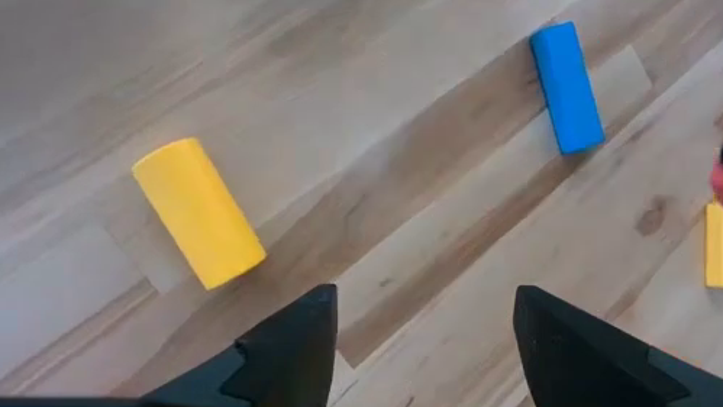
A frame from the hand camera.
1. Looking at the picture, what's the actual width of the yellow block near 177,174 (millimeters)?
About 30 millimeters
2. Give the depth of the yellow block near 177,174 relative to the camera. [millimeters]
About 191 millimeters
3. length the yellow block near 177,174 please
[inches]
About 2.4 inches
